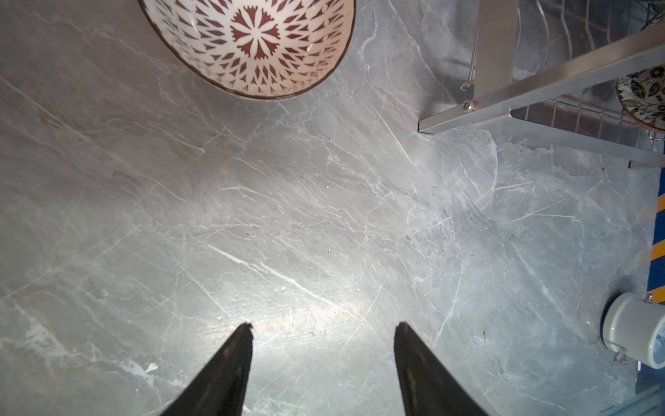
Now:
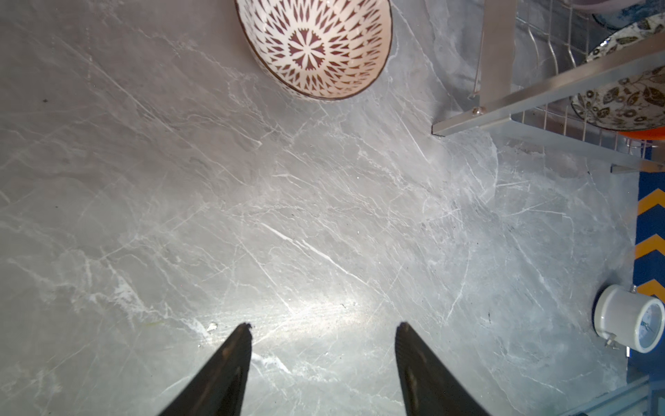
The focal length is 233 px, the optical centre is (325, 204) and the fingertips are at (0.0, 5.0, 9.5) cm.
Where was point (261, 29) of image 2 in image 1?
[189, 7]
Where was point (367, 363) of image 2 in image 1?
[342, 395]
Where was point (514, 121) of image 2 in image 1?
[516, 119]
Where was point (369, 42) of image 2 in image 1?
[330, 21]
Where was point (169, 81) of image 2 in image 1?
[80, 78]
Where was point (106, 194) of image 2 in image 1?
[5, 221]
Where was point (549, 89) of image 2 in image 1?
[560, 79]
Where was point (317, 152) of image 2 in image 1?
[276, 159]
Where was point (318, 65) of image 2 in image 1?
[271, 52]
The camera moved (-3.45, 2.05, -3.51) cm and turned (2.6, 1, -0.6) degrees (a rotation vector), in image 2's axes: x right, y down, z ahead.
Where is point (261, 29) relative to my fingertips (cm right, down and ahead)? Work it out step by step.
Match in image 1: (189, 7)
Lens distortion: small
Without the rotation = (189, 7) rotated by (-2.6, -1, 0.6) degrees = (191, 21)
Shift in x = 191 - 261 = -70 px
Pixels from centre = 191 - 325 = -134 px
Depth = (focal length * move right - pixels from centre * move ahead) / shift = (233 * (-3.45) - (-134) * (-3.51)) / (-70) = (-803.85 - 470.34) / (-70) = -1274.19 / (-70) = 18.2 cm
Right of the camera ~ -4.9 cm
Down from the camera ~ -12.8 cm
Offset = (right, down, depth) - fingertips = (-4.9, -12.8, 18.2) - (0.0, 5.0, 9.5) = (-4.9, -17.8, 8.7) cm
Between the fingers? no
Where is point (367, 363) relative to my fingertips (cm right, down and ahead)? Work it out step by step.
Match in image 1: (342, 395)
Lens distortion: small
Without the rotation = (342, 395) rotated by (-2.6, -1, 0.6) degrees = (336, 413)
Shift in y = 413 - 363 = 50 px
Pixels from centre = 413 - 204 = 209 px
Depth = (focal length * move down - pixels from centre * move ahead) / shift = (233 * 2.05 - 209 * (-3.51)) / 50 = (477.65 - (-733.59)) / 50 = 1211.24 / 50 = 24.2 cm
Right of the camera ~ 4.4 cm
Down from the camera ~ 15.5 cm
Offset = (right, down, depth) - fingertips = (4.4, 15.5, 24.2) - (0.0, 5.0, 9.5) = (4.4, 10.5, 14.7) cm
Between the fingers? no
